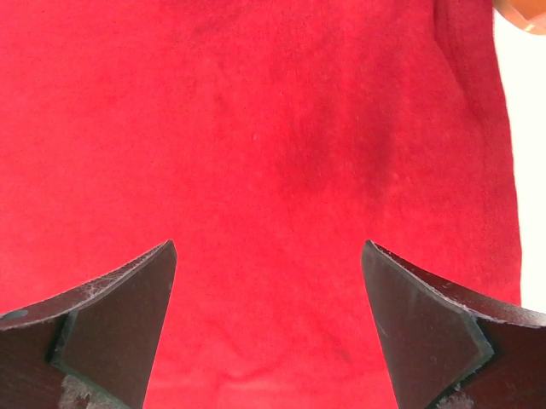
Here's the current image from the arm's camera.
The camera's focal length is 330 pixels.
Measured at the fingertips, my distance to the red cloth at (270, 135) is 11.8cm.
